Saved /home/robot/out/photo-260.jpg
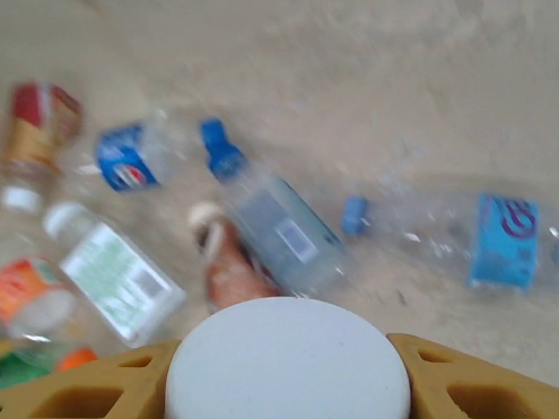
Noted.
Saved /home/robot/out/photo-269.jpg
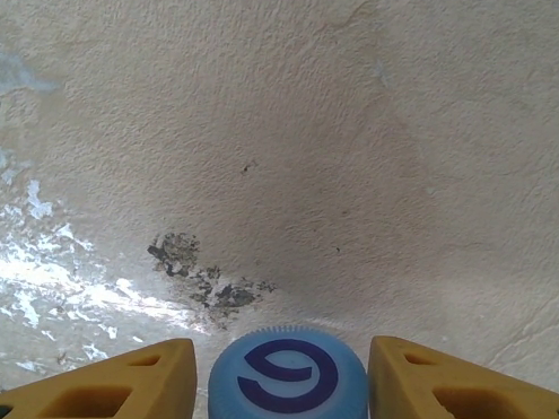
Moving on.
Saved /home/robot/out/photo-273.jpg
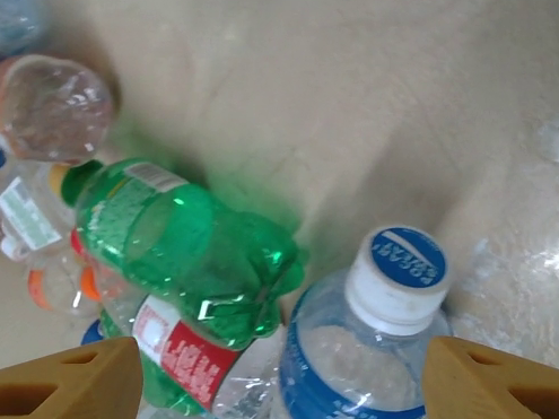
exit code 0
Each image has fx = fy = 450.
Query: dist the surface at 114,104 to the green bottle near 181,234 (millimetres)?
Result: roughly 108 millimetres
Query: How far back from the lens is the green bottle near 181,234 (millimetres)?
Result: That's 196 millimetres.
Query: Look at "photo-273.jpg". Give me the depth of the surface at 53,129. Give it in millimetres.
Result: Somewhere near 218 millimetres.
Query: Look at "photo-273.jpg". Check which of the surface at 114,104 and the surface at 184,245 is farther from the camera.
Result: The surface at 114,104 is the more distant one.
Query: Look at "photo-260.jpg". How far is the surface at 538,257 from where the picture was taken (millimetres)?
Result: About 297 millimetres from the camera.
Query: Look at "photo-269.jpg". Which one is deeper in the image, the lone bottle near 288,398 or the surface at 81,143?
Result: The surface at 81,143 is deeper.
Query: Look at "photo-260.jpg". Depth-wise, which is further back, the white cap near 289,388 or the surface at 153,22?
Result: The surface at 153,22 is farther.
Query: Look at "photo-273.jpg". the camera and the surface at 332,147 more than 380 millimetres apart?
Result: no
